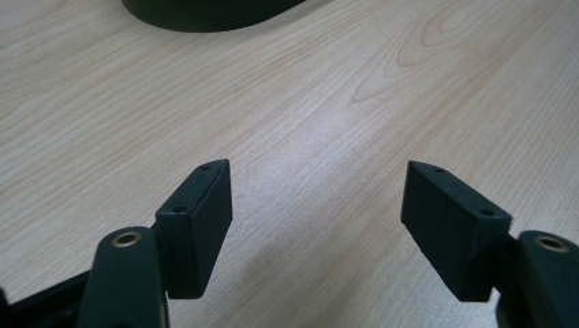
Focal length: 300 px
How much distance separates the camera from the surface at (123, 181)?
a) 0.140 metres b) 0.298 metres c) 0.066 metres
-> a
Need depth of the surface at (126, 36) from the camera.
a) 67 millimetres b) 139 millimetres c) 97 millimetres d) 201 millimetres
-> d
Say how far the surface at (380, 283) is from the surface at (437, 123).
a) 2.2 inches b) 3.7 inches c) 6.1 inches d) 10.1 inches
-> b
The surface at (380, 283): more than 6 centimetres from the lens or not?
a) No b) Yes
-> b
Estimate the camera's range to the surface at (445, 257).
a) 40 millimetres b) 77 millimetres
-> b
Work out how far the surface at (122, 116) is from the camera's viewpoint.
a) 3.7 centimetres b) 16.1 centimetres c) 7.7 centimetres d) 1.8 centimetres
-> b
